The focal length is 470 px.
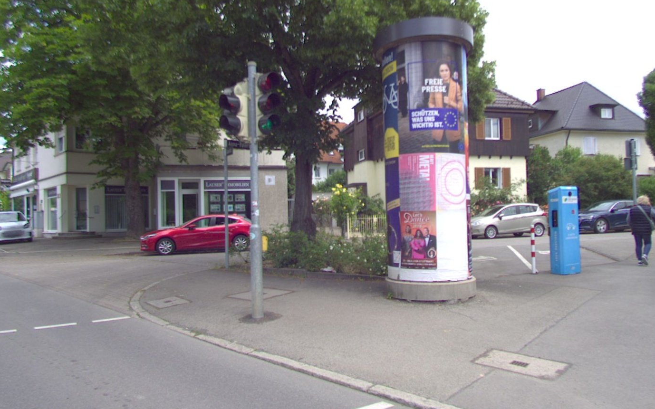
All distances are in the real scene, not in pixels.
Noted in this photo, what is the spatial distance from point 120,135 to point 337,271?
1565cm

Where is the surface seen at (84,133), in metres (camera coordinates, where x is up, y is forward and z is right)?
(3.62, 25.24, -12.73)

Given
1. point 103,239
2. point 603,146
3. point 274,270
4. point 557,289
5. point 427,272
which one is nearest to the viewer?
point 427,272

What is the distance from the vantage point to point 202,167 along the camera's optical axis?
75.9 ft

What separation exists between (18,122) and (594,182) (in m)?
28.8

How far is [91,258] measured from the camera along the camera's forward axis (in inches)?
754

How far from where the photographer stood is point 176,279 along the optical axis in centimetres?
1159

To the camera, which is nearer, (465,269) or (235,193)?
(465,269)

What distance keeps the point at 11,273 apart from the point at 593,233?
23120 mm

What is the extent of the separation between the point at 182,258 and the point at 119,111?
7.60 metres

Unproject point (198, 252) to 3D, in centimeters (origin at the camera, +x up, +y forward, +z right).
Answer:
(-174, 1765, -474)

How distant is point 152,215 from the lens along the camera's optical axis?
25331mm

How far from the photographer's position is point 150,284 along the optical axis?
11031 mm

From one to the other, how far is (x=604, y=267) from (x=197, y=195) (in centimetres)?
1795

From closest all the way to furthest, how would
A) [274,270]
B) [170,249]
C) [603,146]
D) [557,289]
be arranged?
[557,289]
[274,270]
[170,249]
[603,146]

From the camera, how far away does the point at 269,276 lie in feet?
33.6

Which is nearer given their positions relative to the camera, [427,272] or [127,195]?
[427,272]

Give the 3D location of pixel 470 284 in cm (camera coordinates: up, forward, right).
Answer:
(-119, 720, 220)

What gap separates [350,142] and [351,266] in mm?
2632

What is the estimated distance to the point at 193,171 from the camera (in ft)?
74.5

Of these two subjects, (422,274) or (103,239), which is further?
(103,239)

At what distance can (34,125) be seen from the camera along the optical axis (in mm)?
17363

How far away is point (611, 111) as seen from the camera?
37945 mm
